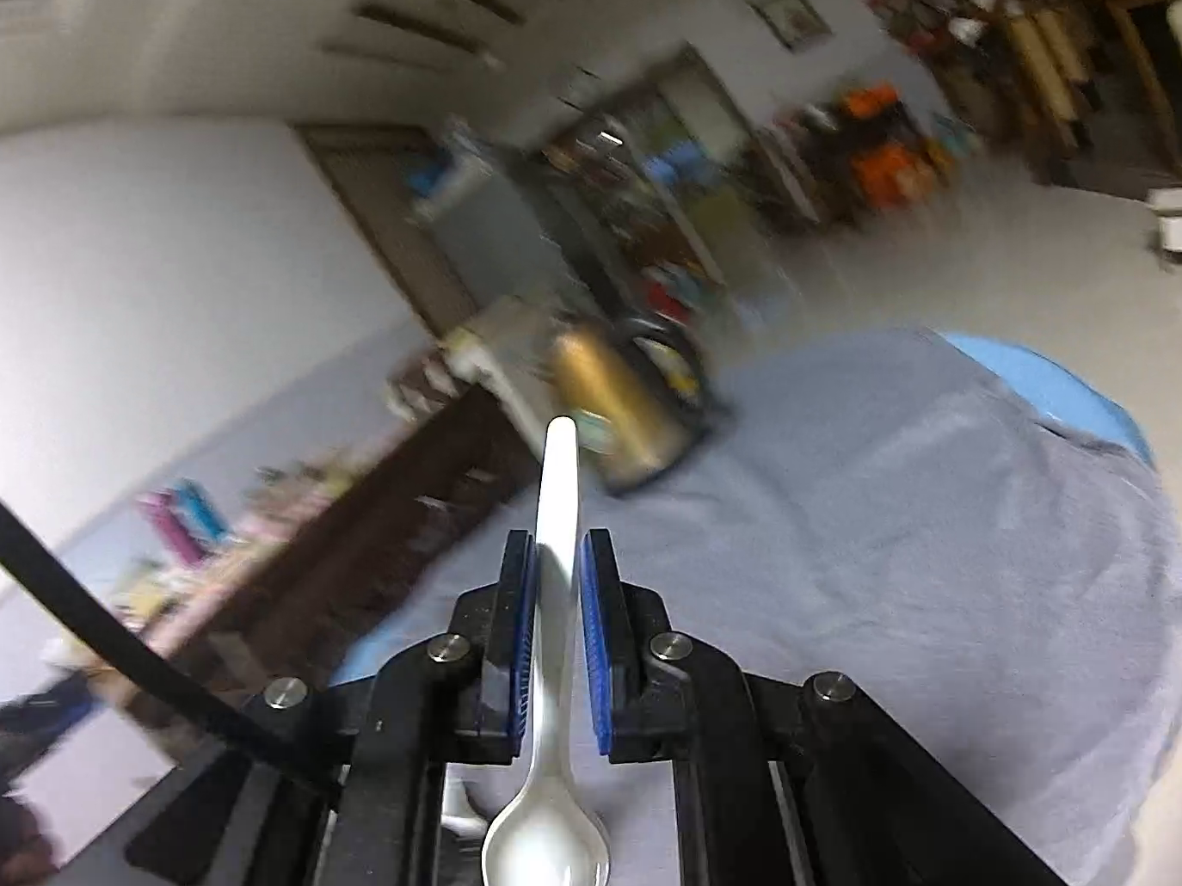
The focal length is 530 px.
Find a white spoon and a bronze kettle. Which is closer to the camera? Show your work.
White spoon: at (544, 858), depth ≈ 9.2 cm
Bronze kettle: at (630, 379), depth ≈ 62.1 cm
Depths: 9.2 < 62.1
Answer: white spoon
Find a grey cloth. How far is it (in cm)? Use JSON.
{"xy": [883, 519], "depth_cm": 33.7}
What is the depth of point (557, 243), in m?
3.050
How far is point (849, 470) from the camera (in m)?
0.415
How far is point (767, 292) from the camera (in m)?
3.305
